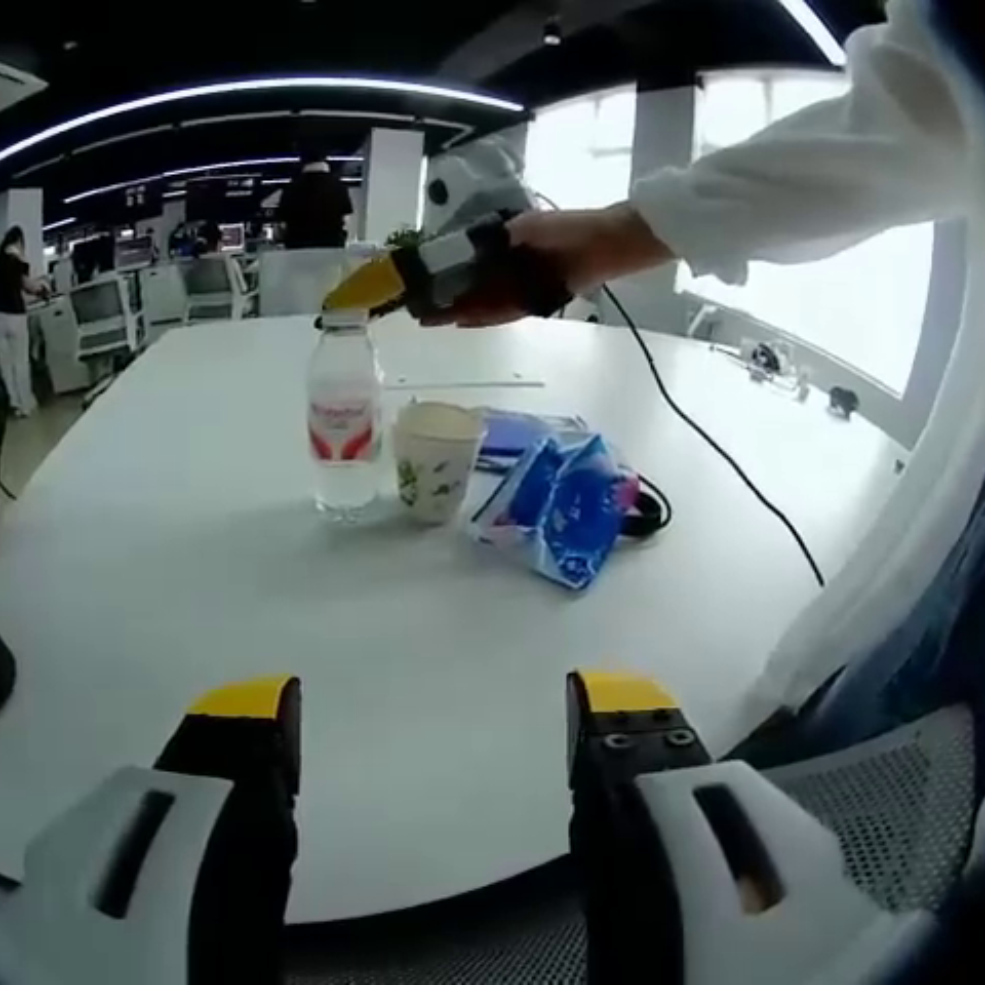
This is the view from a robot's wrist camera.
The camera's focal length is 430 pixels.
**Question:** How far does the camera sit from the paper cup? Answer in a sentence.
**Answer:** The depth is 31.5 cm.

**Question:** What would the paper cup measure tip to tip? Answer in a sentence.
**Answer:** It measures roughly 10.0 cm.

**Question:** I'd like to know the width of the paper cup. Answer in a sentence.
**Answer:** My estimate is 6.4 cm.

